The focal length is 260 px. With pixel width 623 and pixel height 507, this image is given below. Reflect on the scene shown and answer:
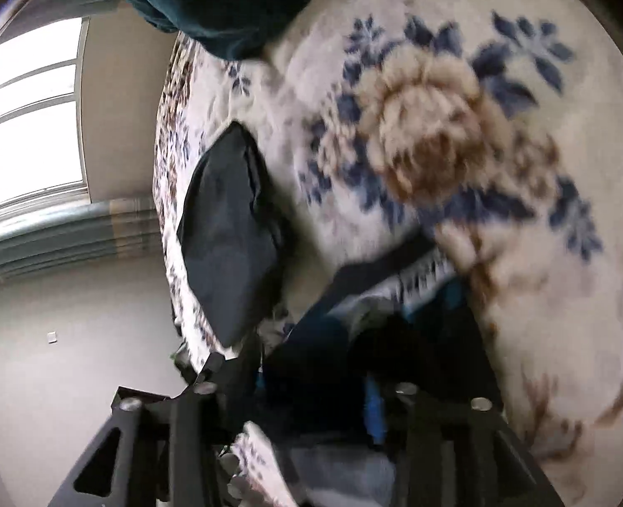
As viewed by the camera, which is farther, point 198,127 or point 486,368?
point 198,127

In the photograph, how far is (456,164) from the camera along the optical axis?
131mm

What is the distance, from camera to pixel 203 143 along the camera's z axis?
1.478 feet

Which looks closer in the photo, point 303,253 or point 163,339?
point 303,253

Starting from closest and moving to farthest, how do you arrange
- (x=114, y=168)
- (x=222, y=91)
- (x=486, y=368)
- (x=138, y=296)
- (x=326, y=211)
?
(x=486, y=368) → (x=326, y=211) → (x=222, y=91) → (x=114, y=168) → (x=138, y=296)

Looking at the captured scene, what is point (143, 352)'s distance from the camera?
1764 mm

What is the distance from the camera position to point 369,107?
171mm

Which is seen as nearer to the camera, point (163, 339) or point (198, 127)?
point (198, 127)

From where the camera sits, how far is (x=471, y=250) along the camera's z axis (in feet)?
0.44

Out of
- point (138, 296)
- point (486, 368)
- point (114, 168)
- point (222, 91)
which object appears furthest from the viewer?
point (138, 296)

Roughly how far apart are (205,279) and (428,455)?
451 mm

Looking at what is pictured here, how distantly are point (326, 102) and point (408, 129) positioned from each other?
0.09 meters

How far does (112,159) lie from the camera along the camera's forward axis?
1.36 m

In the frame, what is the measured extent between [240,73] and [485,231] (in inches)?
14.95

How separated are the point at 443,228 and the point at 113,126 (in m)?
1.92

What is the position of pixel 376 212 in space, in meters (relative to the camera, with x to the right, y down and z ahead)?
(0.049, -0.032, 0.189)

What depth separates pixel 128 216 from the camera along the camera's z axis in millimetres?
1763

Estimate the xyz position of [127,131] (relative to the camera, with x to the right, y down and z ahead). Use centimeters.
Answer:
(-123.5, -85.9, 126.3)

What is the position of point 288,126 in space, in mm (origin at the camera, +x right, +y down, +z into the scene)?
(-23, -136, 248)

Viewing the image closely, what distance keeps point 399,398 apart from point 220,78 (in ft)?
1.68

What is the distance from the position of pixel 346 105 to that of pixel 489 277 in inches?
6.62

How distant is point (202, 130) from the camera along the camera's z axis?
1.490 ft

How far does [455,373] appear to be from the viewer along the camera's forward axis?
4.91 inches
